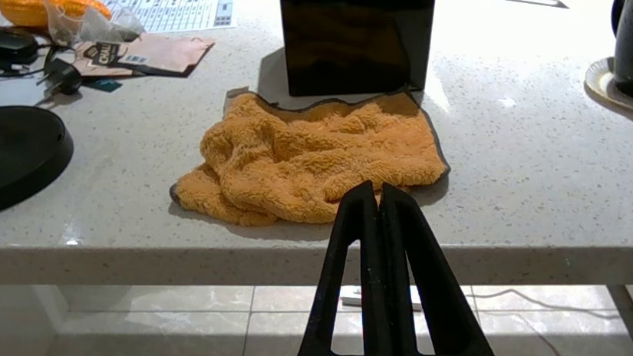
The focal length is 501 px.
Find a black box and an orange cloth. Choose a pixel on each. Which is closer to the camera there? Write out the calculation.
Black box: at (356, 17), depth ≈ 43.8 cm
Orange cloth: at (311, 162), depth ≈ 35.7 cm
Depths: 35.7 < 43.8
Closer: orange cloth
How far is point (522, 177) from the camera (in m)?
0.39
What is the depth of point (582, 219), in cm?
34.8
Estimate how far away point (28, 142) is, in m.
0.40
